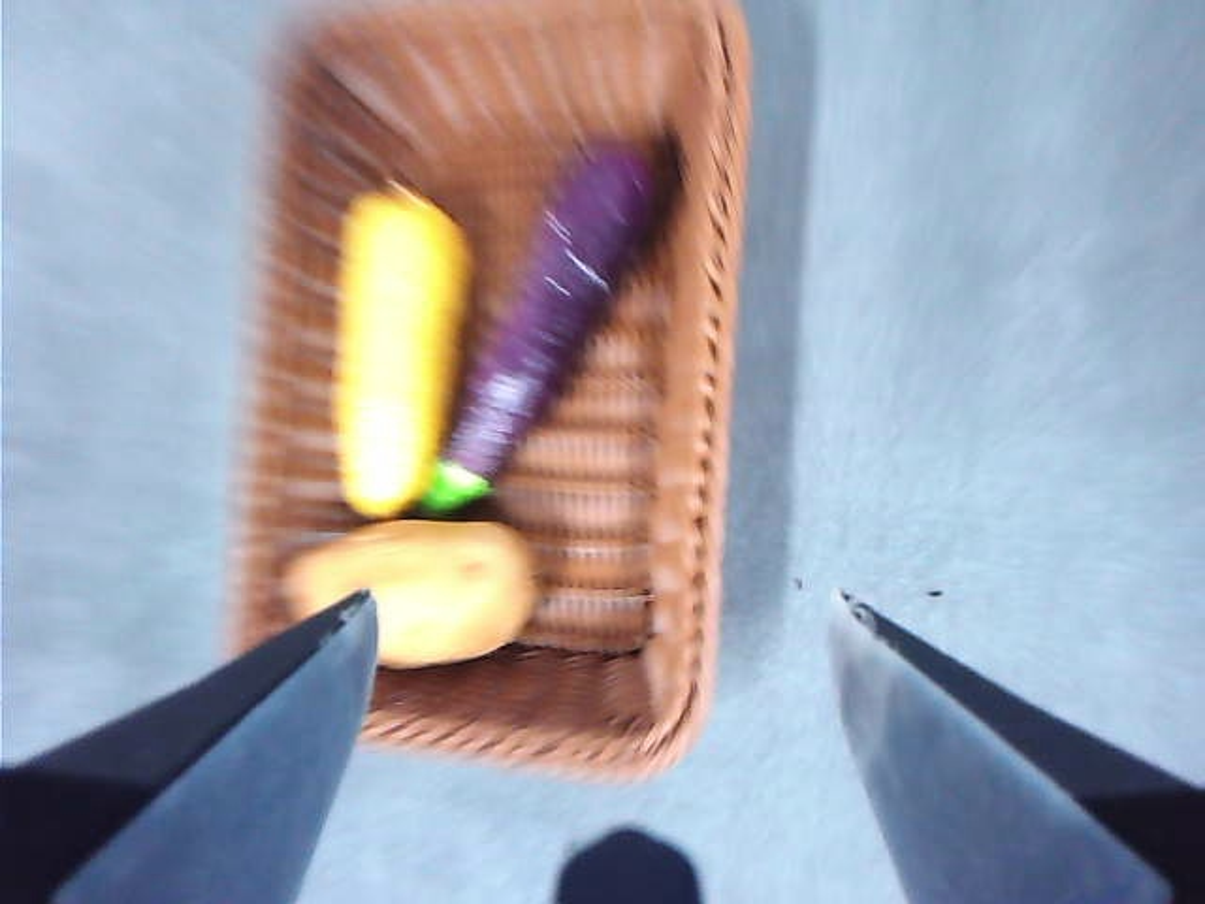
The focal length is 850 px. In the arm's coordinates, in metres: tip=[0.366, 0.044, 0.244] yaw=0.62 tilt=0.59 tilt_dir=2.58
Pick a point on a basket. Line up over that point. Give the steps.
Basket: pixel (706, 339)
Spot straight below the gripper: (746, 601)
Gap right in the image ≈ -0.006 m
Gap up in the image ≈ 0.093 m
Image right, in the arm's axes = (cos(yaw), sin(yaw)) = (cos(0.62), sin(0.62)) = (0.814, 0.581)
Image up, in the arm's axes = (-sin(yaw), cos(yaw)) = (-0.581, 0.814)
Move = gap right · image right + gap up · image up = -0.006 · (0.814, 0.581) + 0.093 · (-0.581, 0.814) = (-0.059, 0.072) m
New position = tip + move = (0.366, 0.044) + (-0.059, 0.072) = (0.307, 0.116) m
Length of the move = √((-0.059)² + 0.072²) = 0.093 m
Lined up before moving (within 0.02 m)? 0.093 ≥ 0.02, so no
